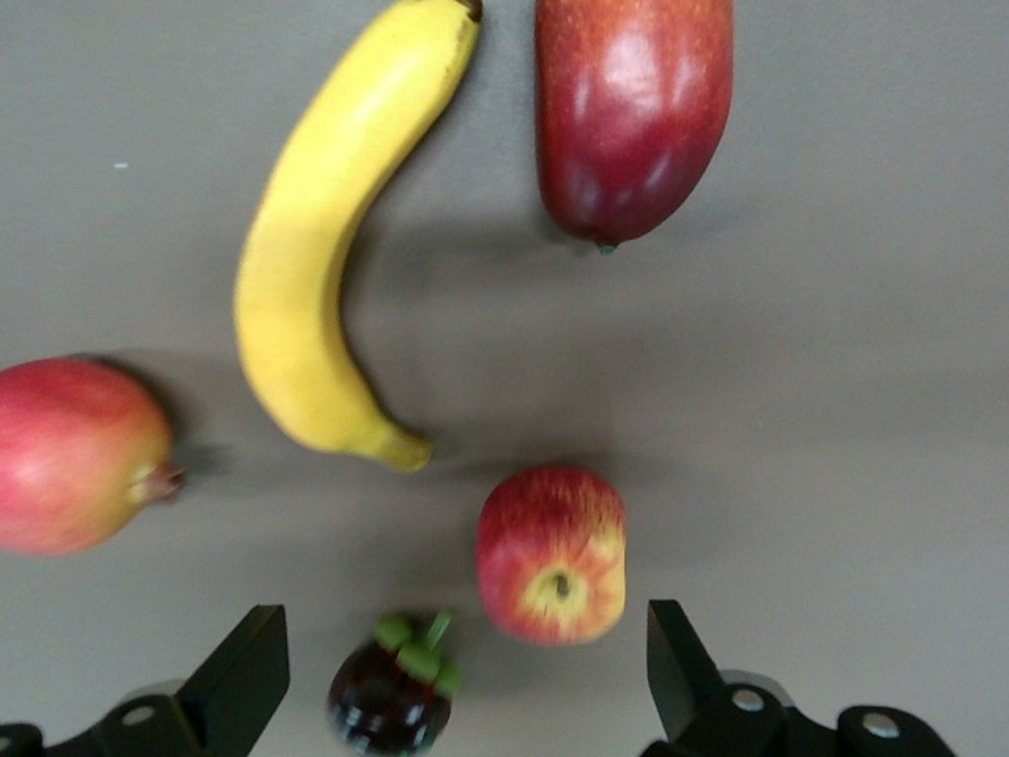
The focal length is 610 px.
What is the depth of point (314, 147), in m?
0.20
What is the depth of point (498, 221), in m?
0.25
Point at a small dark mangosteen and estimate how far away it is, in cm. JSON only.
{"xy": [391, 696], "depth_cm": 29.2}
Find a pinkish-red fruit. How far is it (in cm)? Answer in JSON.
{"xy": [71, 454], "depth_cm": 22.6}
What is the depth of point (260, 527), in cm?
30.6
